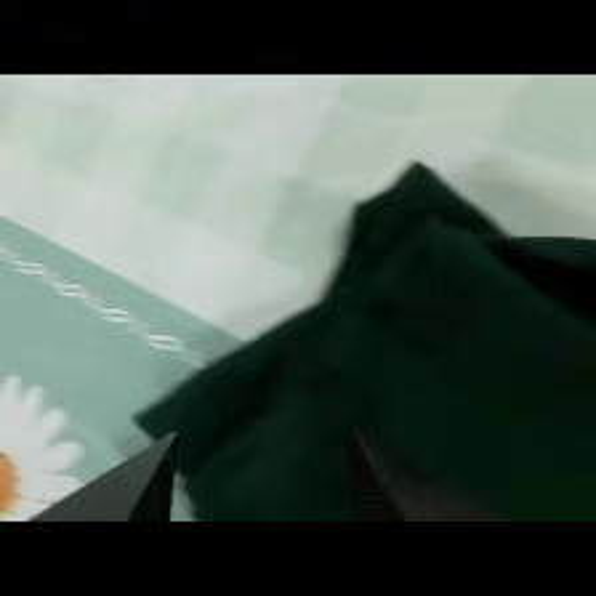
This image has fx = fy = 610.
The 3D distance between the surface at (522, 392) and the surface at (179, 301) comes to 16 centimeters.
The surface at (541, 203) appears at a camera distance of 23 centimeters.
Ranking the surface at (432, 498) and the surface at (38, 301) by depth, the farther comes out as the surface at (38, 301).
